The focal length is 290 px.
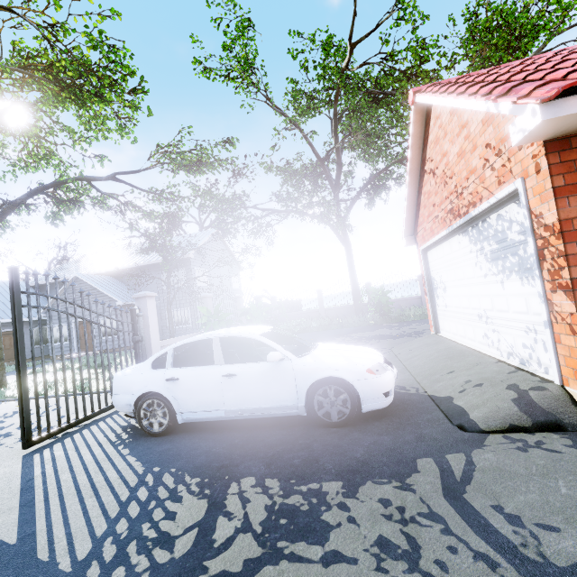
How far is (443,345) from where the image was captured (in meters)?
6.82

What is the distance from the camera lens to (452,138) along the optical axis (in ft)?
17.7

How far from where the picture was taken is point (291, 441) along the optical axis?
369 cm

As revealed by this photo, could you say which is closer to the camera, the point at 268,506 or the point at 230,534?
the point at 230,534

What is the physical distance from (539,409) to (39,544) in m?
5.10

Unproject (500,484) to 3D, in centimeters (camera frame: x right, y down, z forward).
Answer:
(178, 164, 241)

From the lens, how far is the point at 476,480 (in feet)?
8.19

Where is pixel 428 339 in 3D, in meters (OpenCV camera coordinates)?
(3.85, 1.40, 7.93)

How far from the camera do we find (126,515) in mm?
2678

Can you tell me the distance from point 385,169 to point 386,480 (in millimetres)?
17199

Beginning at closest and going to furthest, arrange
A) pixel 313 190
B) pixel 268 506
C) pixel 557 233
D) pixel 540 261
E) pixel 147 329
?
1. pixel 268 506
2. pixel 557 233
3. pixel 540 261
4. pixel 147 329
5. pixel 313 190

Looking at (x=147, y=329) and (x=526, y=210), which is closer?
(x=526, y=210)

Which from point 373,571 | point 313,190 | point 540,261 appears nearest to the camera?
point 373,571

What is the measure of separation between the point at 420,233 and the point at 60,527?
9.08 meters

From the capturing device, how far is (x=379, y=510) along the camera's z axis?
2309 mm

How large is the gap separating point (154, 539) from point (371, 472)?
197 centimetres

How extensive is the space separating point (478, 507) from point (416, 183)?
748 centimetres

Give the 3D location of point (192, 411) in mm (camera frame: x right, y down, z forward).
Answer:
(-1443, 1850, 4336)

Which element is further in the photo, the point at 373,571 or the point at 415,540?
the point at 415,540

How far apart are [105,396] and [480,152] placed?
821 cm

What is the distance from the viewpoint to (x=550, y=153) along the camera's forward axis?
3.14 meters

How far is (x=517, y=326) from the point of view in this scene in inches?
172

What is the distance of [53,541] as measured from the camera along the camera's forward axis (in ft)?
8.09
